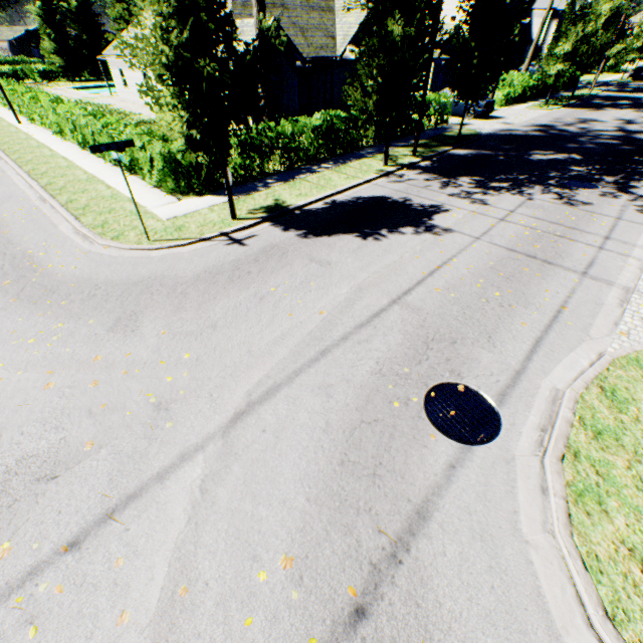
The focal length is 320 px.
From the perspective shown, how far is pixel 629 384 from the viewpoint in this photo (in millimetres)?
5246

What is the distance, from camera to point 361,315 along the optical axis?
6.71 meters

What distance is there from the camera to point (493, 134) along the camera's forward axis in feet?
65.0

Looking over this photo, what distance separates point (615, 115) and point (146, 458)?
122 feet

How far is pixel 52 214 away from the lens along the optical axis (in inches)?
424

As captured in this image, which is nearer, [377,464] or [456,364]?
[377,464]

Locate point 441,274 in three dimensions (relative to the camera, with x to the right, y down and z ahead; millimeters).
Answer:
(2944, -1145, 7883)

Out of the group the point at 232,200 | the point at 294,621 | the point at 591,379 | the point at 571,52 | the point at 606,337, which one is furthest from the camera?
the point at 571,52

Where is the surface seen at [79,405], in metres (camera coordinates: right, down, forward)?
(-3.80, 1.32, 5.06)

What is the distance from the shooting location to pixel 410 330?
6.39 metres

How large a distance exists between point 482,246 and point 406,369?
5.37 meters

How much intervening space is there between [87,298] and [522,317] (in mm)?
9387

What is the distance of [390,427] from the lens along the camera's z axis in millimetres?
4758

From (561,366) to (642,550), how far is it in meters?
2.82

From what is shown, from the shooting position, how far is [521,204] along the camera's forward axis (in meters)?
11.3

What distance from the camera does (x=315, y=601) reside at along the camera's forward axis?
328 cm

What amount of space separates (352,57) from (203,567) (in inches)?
1244

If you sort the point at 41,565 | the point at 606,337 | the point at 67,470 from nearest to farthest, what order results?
the point at 41,565
the point at 67,470
the point at 606,337

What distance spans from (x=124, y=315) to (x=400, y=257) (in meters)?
6.66

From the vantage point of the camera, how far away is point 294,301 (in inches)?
279

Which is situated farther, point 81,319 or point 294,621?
point 81,319

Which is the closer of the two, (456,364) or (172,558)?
(172,558)

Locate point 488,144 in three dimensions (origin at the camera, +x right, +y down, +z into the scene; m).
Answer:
(9.37, -9.93, 18.00)
